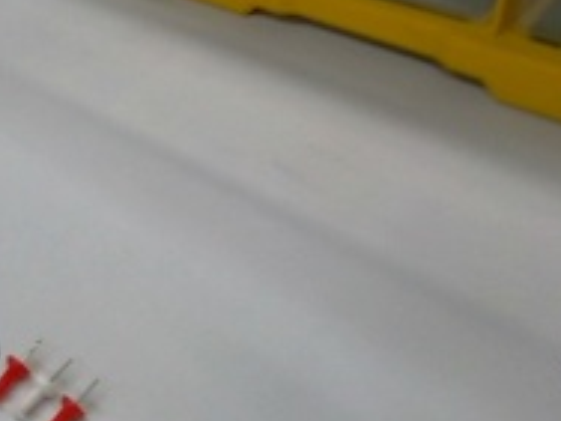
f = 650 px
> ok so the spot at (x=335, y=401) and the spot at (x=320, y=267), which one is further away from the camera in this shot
The spot at (x=320, y=267).
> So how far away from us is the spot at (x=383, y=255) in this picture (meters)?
0.229 meters.
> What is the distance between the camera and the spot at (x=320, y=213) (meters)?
0.244 meters.
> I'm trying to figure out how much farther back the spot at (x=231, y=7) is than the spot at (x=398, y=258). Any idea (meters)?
0.124 meters.
